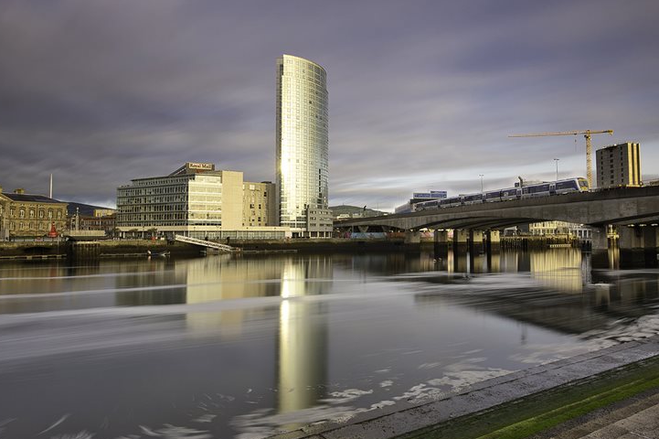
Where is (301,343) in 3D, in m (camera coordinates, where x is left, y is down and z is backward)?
(1.16, 5.03, -18.38)

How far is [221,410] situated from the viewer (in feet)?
35.8

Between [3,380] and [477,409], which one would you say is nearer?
[477,409]

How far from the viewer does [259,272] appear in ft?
190

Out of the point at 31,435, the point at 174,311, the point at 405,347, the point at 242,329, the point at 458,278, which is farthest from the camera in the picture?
the point at 458,278

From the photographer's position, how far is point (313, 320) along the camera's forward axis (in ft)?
78.1

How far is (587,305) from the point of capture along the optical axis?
27897 millimetres

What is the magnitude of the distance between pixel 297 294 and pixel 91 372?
21.7 metres

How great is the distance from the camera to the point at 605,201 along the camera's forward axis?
195ft

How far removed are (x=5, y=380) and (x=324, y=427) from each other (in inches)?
413

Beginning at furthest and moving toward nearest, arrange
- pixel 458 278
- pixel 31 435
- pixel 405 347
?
pixel 458 278 → pixel 405 347 → pixel 31 435

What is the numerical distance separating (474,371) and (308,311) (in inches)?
556

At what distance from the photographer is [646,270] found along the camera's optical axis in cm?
5326

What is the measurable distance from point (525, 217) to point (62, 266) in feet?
239

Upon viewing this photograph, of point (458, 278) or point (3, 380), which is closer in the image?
point (3, 380)

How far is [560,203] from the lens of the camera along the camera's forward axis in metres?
66.3

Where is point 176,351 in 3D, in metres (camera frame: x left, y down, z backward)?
(5.75, 4.98, -17.00)

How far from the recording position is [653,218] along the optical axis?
57.5 meters

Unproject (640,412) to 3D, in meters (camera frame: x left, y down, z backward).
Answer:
(-5.41, 3.35, -8.00)

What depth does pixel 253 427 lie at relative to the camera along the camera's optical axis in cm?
979

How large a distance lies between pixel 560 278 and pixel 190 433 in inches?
1840

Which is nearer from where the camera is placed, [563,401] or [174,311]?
[563,401]

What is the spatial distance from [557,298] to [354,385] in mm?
24395
